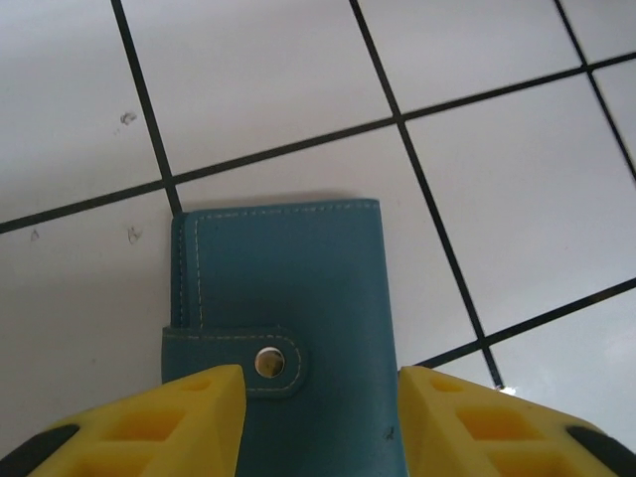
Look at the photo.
Prompt: What are the coordinates, in centimeters, of the round metal snap in a camera-centered frame with axes x right, y up, z backward?
Response: (-1.6, -4.1, -13.3)

